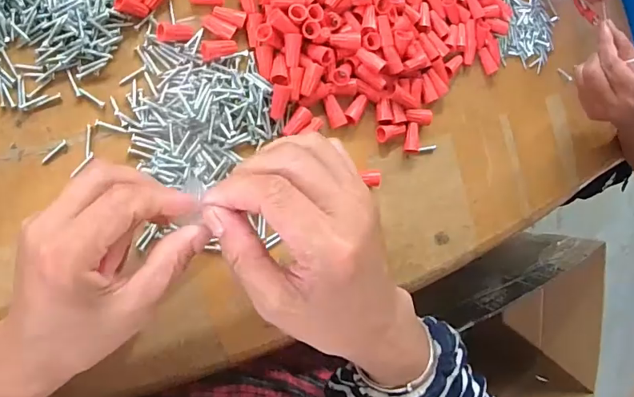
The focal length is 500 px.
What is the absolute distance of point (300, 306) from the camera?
23.4 centimetres

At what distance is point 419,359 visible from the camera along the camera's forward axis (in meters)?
0.289

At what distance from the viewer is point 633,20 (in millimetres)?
509

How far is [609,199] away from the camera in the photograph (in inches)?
61.00

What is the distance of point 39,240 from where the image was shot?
0.191 m

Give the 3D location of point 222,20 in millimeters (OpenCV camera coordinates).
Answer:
(-59, -115, 301)

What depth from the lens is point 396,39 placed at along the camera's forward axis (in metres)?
0.341

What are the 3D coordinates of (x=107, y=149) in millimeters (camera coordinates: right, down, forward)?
(-127, -28, 281)

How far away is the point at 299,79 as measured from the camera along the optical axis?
0.319 meters

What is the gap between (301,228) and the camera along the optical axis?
0.712 ft

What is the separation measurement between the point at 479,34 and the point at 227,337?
31.0 centimetres

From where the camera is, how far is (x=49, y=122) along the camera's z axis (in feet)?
0.875

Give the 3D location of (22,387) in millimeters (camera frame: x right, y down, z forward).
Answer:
(-141, 104, 206)
